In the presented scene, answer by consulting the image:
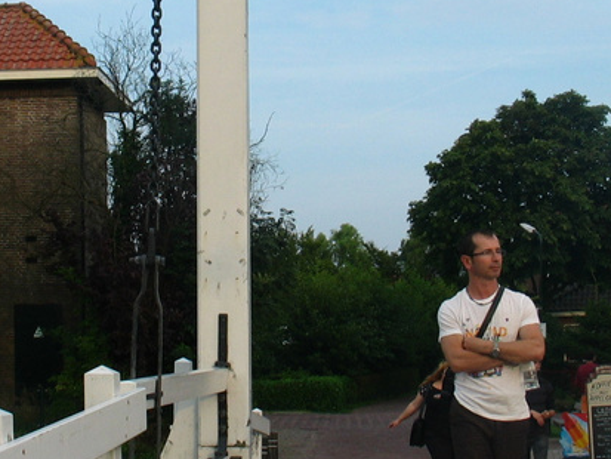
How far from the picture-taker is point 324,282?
4813cm

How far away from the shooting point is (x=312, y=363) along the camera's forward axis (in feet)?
146

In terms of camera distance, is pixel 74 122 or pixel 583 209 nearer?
pixel 74 122

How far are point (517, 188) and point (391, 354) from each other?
7.74m

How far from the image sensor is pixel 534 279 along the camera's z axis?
1729 inches

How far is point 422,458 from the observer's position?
21.5 meters

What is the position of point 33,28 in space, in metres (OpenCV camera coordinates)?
(-6.50, -4.79, 29.26)

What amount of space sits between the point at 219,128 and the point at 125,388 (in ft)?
9.16

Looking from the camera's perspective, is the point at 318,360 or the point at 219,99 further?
the point at 318,360

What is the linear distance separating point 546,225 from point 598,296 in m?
6.13

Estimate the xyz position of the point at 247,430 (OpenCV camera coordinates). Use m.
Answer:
(-0.31, 1.06, 6.60)

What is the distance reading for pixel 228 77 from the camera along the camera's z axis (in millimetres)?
6730

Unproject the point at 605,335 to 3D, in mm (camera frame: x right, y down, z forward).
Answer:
(9437, 3316, 39885)

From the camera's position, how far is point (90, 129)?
28.8m

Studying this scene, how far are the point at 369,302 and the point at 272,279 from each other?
20908mm

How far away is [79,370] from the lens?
22.3 m

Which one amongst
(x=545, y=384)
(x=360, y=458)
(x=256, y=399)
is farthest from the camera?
(x=256, y=399)

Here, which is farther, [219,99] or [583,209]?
[583,209]

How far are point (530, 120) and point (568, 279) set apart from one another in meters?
6.13

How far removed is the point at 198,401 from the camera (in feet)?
20.6

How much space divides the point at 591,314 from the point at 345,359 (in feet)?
29.3

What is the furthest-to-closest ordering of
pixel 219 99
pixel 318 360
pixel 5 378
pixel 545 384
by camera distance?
pixel 318 360
pixel 5 378
pixel 545 384
pixel 219 99

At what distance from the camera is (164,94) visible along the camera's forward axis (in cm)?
2446
